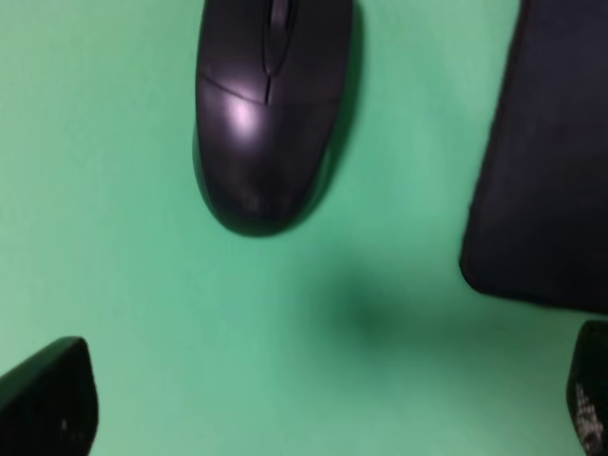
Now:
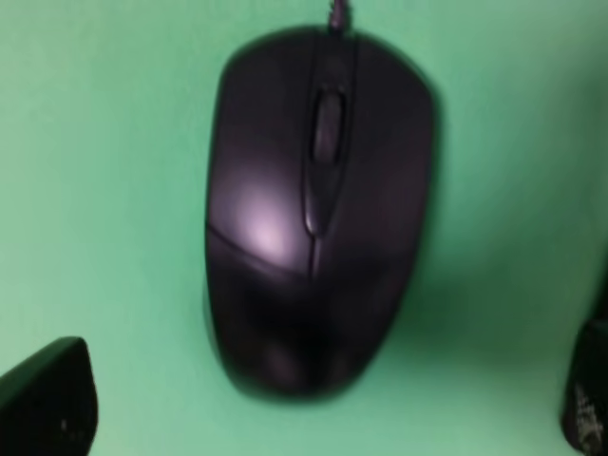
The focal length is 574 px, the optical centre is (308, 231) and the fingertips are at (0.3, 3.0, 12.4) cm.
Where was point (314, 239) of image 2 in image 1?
[270, 78]
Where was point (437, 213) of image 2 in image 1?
[361, 97]
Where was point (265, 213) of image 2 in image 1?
[237, 62]
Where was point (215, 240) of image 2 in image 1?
[202, 82]
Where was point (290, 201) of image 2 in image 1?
[254, 54]
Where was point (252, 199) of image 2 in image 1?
[228, 53]
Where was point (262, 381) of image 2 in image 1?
[234, 197]
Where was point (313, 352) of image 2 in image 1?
[270, 168]
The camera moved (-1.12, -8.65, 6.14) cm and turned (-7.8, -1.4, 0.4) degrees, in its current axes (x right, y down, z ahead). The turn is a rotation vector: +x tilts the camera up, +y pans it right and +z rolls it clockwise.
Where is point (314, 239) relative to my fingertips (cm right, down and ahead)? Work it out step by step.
Match in image 1: (270, 78)
Lens distortion: small
Corrected for the turn = (270, 78) rotated by (7.8, 1.4, -0.4) degrees = (281, -9)
Parallax in y = -9 − 239 = -248 px
Pixels from centre = -9 − 231 = -240 px
Depth = (focal length × move down − pixels from centre × move ahead) ÷ parallax = (574 × (-8.65) − (-240) × 6.14) ÷ (-248) = (-4965.1 − (-1473.6)) ÷ (-248) = -3491.5 ÷ (-248) = 14.1 cm
Right of the camera = (x − centre x) × depth ÷ focal length = (314 − 308) × 14.1 ÷ 574 = 0.1 cm
Down from the camera = (y − centre y) × depth ÷ focal length = (239 − 231) × 14.1 ÷ 574 = 0.2 cm
From the fingertips = (right, down, depth) − fingertips = (0.1, 0.2, 14.1) − (0.3, 3.0, 12.4) = (-0.2, -2.8, 1.7) cm
Between the fingers? no
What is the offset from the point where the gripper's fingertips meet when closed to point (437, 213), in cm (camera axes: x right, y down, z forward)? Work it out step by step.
Match in image 1: (361, 97)
Lens distortion: small
Corrected for the turn = (361, 97) rotated by (7.8, 1.4, -0.4) degrees = (377, 10)
Parallax in y = 10 − 213 = -203 px
Pixels from centre = 10 − 231 = -221 px
Depth = (focal length × move down − pixels from centre × move ahead) ÷ parallax = (574 × (-8.65) − (-221) × 6.14) ÷ (-203) = (-4965.1 − (-1356.94)) ÷ (-203) = -3608.16 ÷ (-203) = 17.8 cm
Right of the camera = (x − centre x) × depth ÷ focal length = (437 − 308) × 17.8 ÷ 574 = 4.0 cm
Down from the camera = (y − centre y) × depth ÷ focal length = (213 − 231) × 17.8 ÷ 574 = -0.6 cm
From the fingertips = (right, down, depth) − fingertips = (4.0, -0.6, 17.8) − (0.3, 3.0, 12.4) = (3.7, -3.6, 5.4) cm
Between the fingers? no
